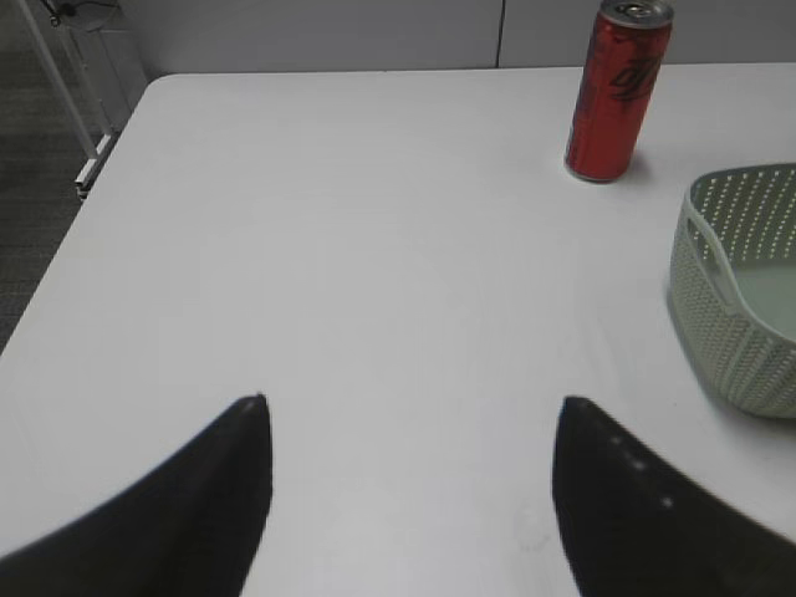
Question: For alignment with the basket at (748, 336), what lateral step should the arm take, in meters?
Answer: right by 0.194

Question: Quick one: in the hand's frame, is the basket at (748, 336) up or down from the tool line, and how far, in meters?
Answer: down by 0.080

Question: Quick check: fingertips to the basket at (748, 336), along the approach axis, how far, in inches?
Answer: 8.5

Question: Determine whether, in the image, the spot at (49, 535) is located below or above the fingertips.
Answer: below

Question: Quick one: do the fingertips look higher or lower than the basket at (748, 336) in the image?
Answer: lower

